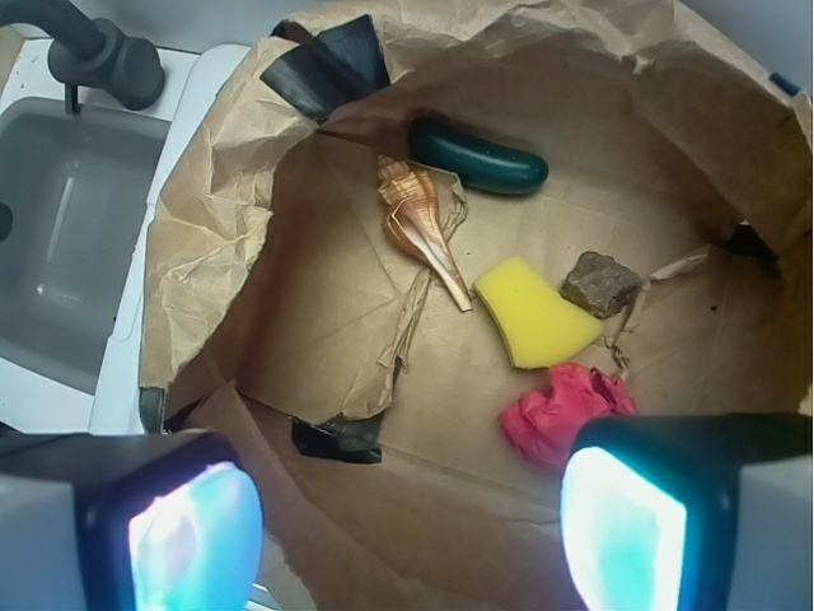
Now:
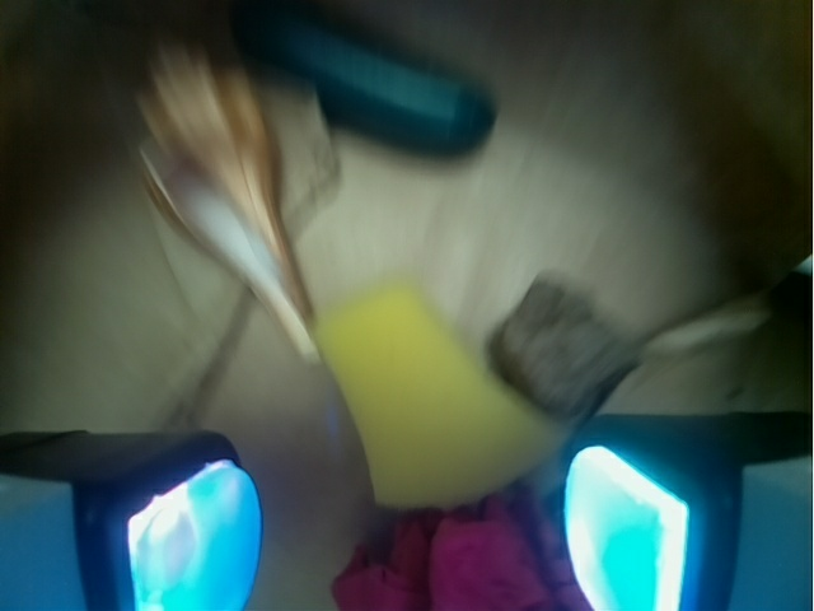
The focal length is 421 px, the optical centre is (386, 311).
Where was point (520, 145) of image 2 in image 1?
[563, 181]
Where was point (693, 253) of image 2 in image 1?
[673, 227]
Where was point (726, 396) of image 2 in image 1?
[709, 309]
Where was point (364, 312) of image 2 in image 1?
[500, 270]
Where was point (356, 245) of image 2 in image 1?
[480, 246]
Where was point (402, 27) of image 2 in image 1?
[494, 131]
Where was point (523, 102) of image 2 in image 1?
[561, 159]
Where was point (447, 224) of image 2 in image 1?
[528, 229]
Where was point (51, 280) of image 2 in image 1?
[317, 282]
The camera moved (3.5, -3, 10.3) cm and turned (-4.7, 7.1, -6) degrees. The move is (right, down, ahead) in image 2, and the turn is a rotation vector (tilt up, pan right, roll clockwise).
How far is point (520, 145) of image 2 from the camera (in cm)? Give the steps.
Same point in image 1: (563, 181)
Lens distortion: small
With the camera's turn undone = (563, 181) rotated by (4.7, -7.1, 6) degrees = (522, 165)
Shift in y = 165 - 145 = 20 px
Pixels from centre = 165 - 311 = -146 px
Depth = (focal length * move down - pixels from centre * move ahead) / shift = (421 * (-3) - (-146) * 10.3) / 20 = (-1263 - (-1503.8)) / 20 = 240.8 / 20 = 12.0 cm
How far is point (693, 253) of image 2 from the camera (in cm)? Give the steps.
Same point in image 1: (673, 227)
Lens distortion: too large to triangulate
Depth by eye ≈ 12.2 cm
